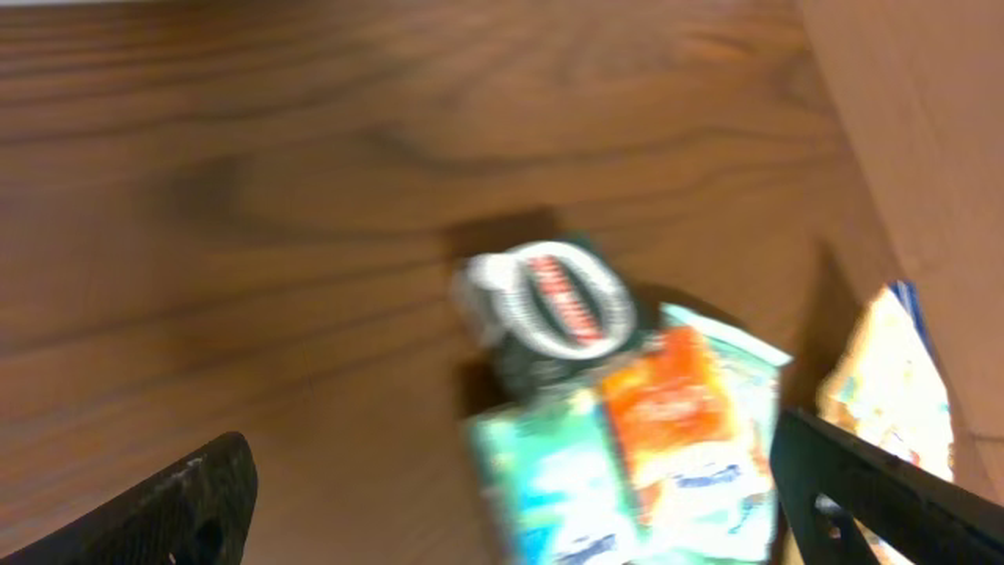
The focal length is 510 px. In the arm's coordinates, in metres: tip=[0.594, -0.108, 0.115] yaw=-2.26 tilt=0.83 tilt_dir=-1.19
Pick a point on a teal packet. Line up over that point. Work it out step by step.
Teal packet: pixel (556, 493)
Where the gripper would land: (355, 443)
Error right in the picture ≈ 0.074 m
Error up in the picture ≈ -0.018 m
Picture right, in the arm's axes = (cos(yaw), sin(yaw)) = (cos(-2.26), sin(-2.26)) = (-0.636, -0.772)
Picture up, in the arm's axes = (-sin(yaw), cos(yaw)) = (0.772, -0.636)
Move = error right · picture right + error up · picture up = 0.074 · (-0.636, -0.772) + (-0.018) · (0.772, -0.636) = (-0.061, -0.046) m
Target = tip + move = (0.594, -0.108) + (-0.061, -0.046) = (0.533, -0.154) m
Distance to move = √((-0.061)² + (-0.046)²) = 0.076 m
Lined up before moving (within 0.02 m)? 0.076 ≥ 0.02, so no
